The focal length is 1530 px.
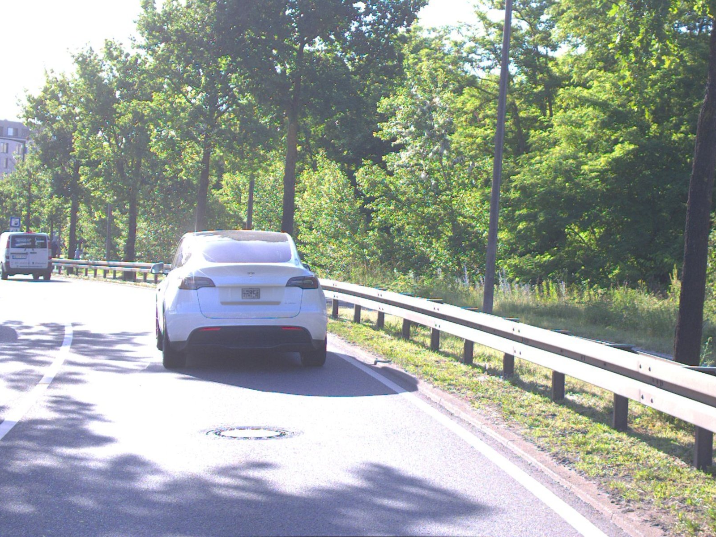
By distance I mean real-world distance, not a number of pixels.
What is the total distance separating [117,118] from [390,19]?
2497 centimetres

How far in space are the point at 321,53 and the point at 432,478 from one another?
26459 millimetres

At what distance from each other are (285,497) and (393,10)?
25794mm

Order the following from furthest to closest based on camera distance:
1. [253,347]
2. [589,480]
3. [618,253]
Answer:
[618,253]
[253,347]
[589,480]

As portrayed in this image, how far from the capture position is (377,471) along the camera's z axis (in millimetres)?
10122

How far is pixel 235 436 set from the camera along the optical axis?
1193cm

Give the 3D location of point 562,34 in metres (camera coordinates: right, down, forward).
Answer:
(7.23, -8.21, 54.22)

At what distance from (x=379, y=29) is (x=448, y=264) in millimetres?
17068

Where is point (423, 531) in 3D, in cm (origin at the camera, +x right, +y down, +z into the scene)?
(34, 137, 808)

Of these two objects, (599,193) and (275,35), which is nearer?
(275,35)

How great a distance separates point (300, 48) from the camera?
3507 cm

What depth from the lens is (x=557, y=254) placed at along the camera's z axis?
43.7m

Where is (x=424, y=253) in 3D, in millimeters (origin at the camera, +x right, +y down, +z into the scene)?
(2149, -505, 49803)

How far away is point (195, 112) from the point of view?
47.2 meters

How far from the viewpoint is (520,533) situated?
808cm

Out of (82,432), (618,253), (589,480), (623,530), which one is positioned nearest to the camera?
(623,530)

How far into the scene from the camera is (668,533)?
7.86m

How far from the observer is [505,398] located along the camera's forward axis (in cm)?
1411

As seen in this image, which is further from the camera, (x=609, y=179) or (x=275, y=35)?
(x=609, y=179)

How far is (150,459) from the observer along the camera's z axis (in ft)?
35.1

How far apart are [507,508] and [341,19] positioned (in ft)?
87.4

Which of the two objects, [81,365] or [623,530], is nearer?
[623,530]

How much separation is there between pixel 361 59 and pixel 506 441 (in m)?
24.8
